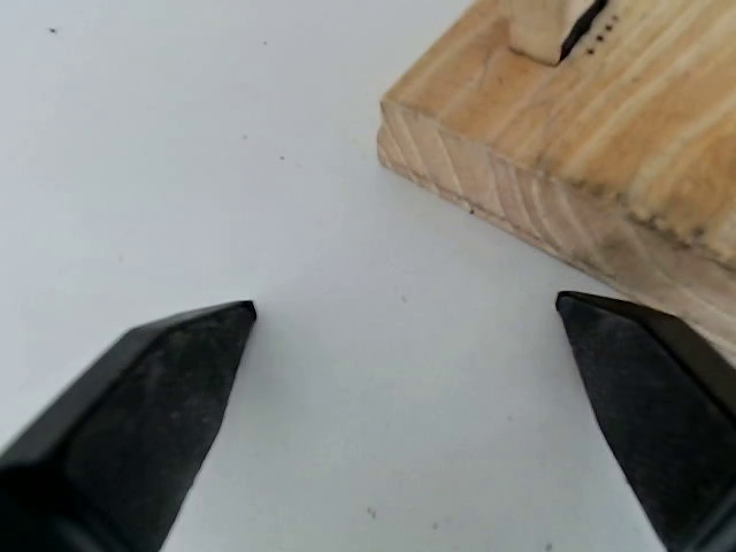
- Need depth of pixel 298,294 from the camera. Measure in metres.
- The depth is 0.103 metres.
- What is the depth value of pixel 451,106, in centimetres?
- Roughly 9.3 centimetres.
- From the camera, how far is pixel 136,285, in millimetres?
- Depth: 104 millimetres.
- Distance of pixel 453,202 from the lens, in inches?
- 4.4 inches, roughly.
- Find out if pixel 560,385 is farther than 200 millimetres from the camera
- No.
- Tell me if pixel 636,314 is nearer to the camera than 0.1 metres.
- Yes.
